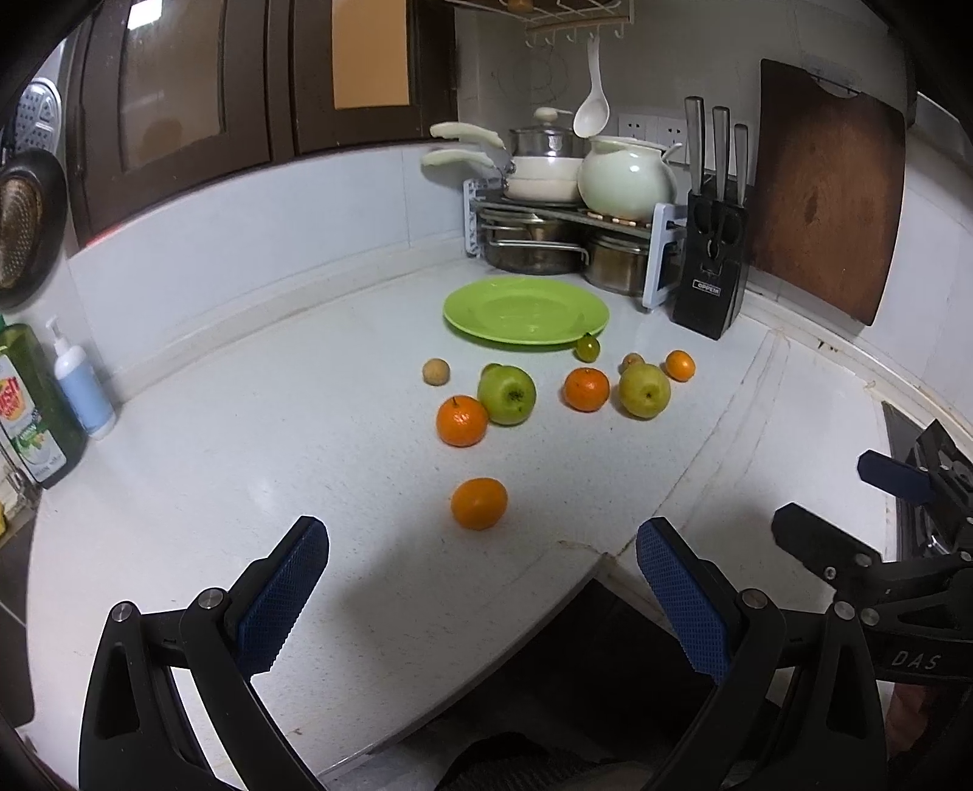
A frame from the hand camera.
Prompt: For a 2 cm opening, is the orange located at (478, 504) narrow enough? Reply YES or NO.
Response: NO

